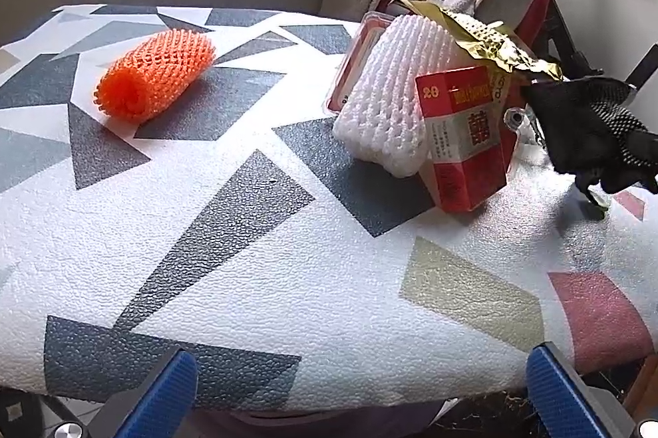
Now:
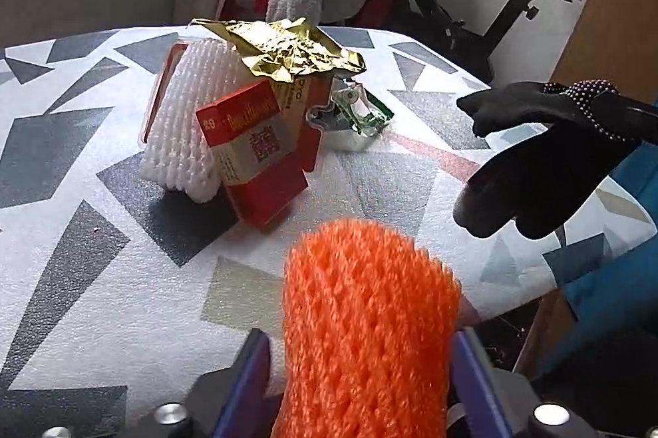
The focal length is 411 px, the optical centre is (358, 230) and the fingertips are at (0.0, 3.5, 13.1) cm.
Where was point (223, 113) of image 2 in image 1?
[449, 84]
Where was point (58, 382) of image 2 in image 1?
[205, 336]
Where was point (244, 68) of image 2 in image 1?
[459, 50]
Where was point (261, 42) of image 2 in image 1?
[473, 30]
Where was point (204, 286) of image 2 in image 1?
[402, 263]
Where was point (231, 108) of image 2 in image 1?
[455, 81]
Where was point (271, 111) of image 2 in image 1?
[486, 98]
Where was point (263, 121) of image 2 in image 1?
[480, 104]
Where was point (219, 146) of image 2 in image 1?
[438, 118]
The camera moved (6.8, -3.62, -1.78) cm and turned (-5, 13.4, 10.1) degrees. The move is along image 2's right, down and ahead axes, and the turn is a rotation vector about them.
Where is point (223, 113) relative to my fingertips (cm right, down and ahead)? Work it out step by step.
In image 1: (449, 84)
Lens distortion: too large to triangulate
Estimated depth ≈ 24.0 cm
Right of the camera ≈ -8.4 cm
Down from the camera ≈ -7.3 cm
From the fingertips = (right, down, depth) - fingertips = (-8.4, -7.3, 24.0) - (0.0, 3.5, 13.1) = (-8.4, -10.8, 10.9) cm
Between the fingers? no
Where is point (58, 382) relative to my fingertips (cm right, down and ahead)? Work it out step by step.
In image 1: (205, 336)
Lens distortion: too large to triangulate
Estimated depth ≈ 16.7 cm
Right of the camera ≈ -16.2 cm
Down from the camera ≈ 8.2 cm
From the fingertips = (right, down, depth) - fingertips = (-16.2, 8.2, 16.7) - (0.0, 3.5, 13.1) = (-16.2, 4.7, 3.6) cm
Between the fingers? no
